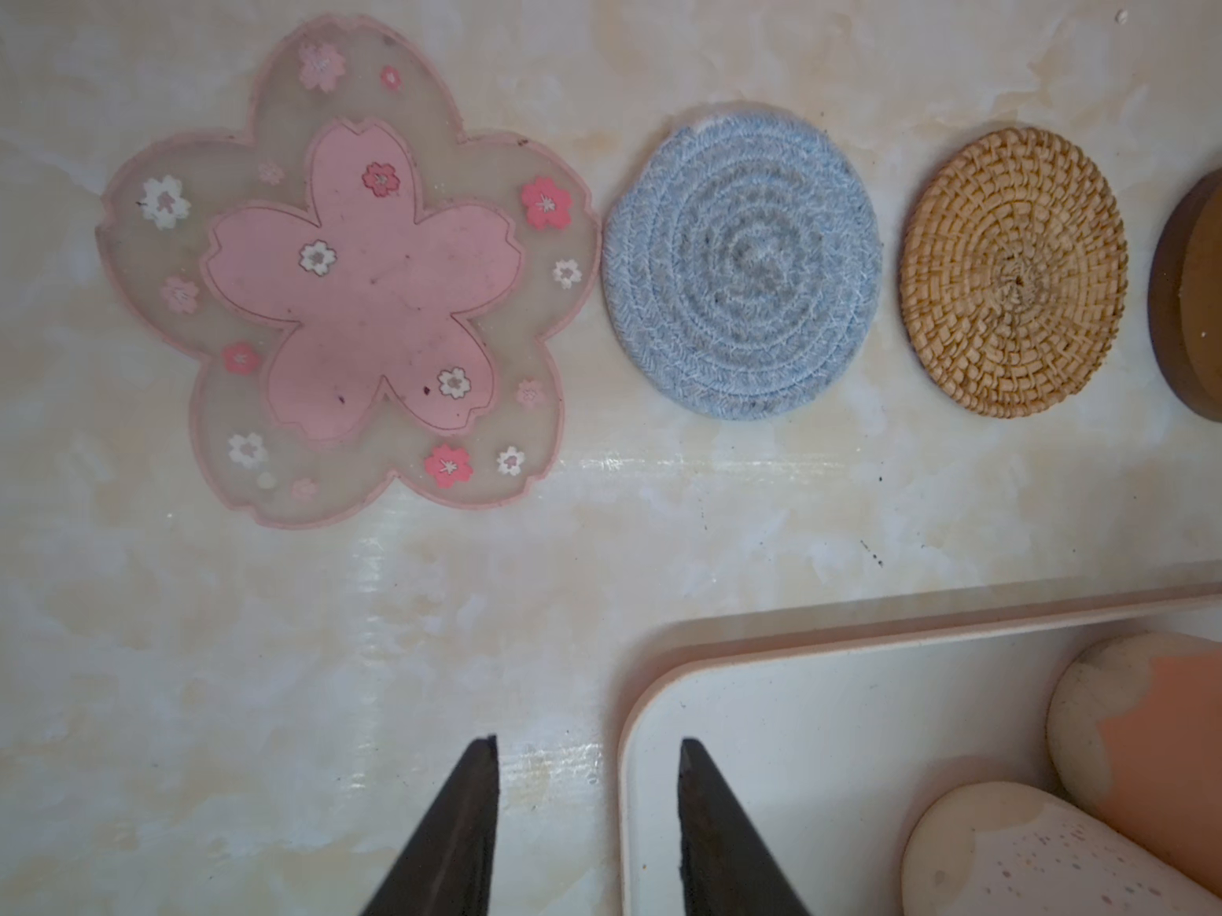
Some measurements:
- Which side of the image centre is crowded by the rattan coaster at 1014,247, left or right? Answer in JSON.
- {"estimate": "right"}
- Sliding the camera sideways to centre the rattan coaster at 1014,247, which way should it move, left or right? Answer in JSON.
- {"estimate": "right"}
